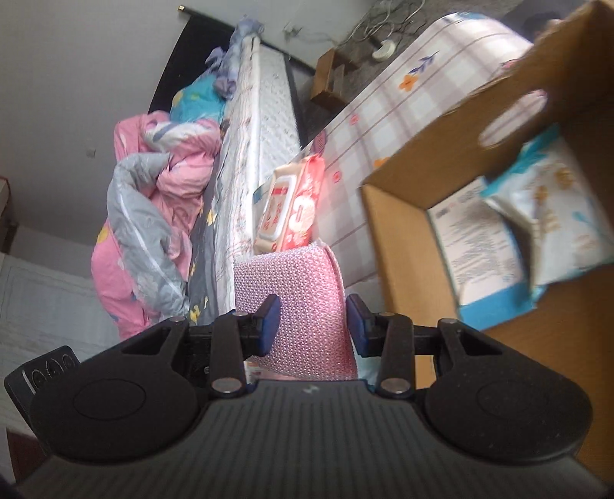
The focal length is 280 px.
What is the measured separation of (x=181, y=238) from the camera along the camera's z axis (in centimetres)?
106.2

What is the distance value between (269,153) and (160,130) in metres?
0.460

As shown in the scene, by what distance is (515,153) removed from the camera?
0.203 m

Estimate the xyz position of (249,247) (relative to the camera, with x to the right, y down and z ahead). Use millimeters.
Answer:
(-136, 29, 614)

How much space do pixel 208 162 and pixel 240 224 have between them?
0.514 m

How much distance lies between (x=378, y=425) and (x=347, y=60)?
5.020ft

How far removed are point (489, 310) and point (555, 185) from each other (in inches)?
4.69

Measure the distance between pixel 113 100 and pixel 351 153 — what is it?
2.013 m

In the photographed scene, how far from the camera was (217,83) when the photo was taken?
1.163 m

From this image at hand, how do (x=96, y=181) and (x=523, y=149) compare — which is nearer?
(x=523, y=149)

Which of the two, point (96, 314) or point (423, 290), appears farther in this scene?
point (96, 314)

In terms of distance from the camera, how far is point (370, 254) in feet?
1.189

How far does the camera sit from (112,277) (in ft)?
3.346

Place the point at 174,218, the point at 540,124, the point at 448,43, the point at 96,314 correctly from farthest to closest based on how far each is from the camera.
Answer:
the point at 96,314 → the point at 174,218 → the point at 448,43 → the point at 540,124

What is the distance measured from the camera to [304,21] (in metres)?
1.359

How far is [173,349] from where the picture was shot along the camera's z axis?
0.066 metres

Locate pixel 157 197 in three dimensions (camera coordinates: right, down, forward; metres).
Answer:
(-0.625, -0.150, 1.035)

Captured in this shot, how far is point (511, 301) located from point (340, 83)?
1298 mm

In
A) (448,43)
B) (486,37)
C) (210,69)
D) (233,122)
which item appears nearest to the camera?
(486,37)

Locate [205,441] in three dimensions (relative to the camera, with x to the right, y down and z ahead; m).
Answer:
(-0.019, 0.037, 0.039)

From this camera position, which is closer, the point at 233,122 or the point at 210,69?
the point at 233,122

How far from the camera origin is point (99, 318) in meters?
2.141

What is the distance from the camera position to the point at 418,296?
0.637ft
